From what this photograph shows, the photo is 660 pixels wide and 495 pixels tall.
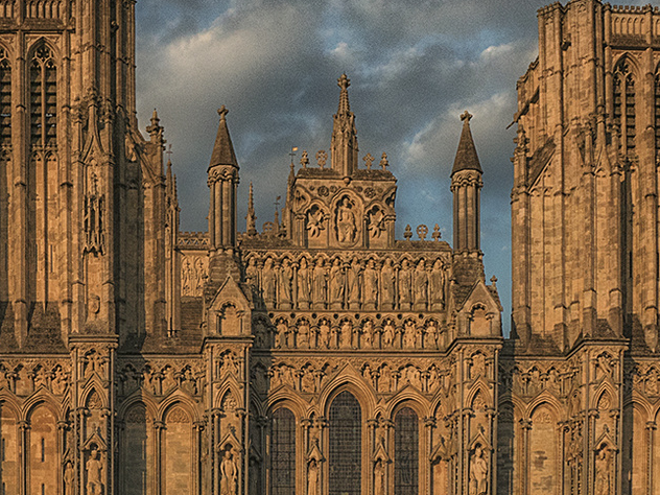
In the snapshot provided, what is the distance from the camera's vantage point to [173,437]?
222ft

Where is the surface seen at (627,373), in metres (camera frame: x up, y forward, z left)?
(-5.56, 70.95, -12.96)

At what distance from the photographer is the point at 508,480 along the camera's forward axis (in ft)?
229

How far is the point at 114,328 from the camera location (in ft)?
218

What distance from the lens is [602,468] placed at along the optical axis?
68892 mm

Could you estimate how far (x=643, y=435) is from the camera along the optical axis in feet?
234

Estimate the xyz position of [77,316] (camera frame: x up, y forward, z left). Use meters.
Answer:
(-2.97, 66.27, 10.76)

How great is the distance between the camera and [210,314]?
66.9 meters

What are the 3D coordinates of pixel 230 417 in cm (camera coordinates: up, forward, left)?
(-714, 6573, 419)

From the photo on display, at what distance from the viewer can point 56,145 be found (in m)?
69.6

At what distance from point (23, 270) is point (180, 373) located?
8320 mm

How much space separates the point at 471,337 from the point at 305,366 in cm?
724

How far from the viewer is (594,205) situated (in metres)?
72.5

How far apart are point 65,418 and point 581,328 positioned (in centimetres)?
2310

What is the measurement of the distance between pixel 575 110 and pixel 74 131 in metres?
23.0

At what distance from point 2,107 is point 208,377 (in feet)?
52.3

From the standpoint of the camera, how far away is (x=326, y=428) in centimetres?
6865

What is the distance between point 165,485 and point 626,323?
21.9 m
